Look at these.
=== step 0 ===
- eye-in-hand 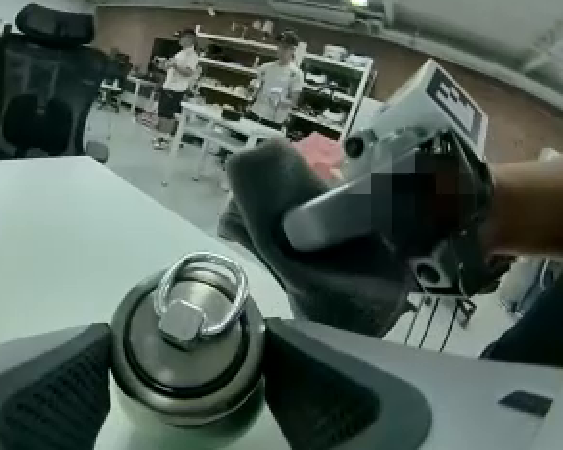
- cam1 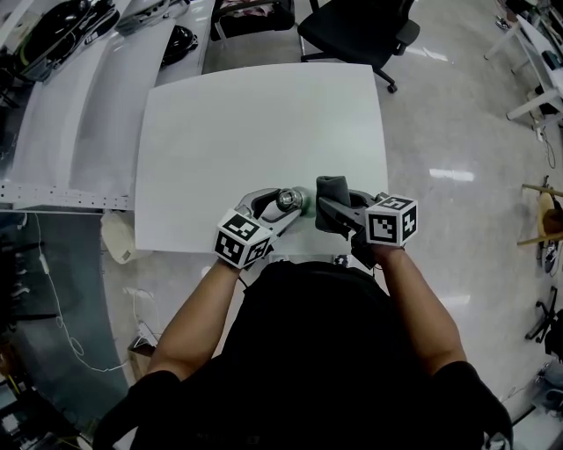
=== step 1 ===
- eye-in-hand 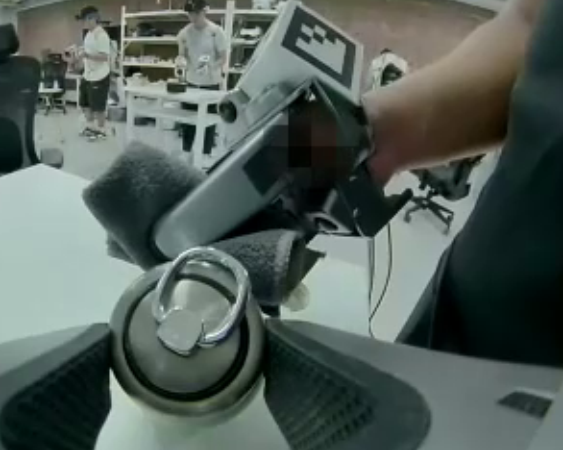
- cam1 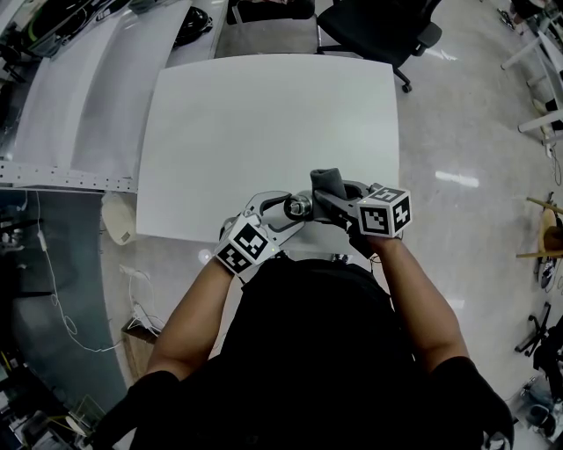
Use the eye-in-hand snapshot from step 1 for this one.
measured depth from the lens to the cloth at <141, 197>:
14 cm.
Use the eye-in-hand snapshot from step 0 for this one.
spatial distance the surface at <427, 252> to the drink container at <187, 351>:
16 cm.
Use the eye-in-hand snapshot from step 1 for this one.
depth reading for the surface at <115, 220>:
13 cm.
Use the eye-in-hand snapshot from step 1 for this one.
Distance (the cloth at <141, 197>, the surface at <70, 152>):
322 cm.
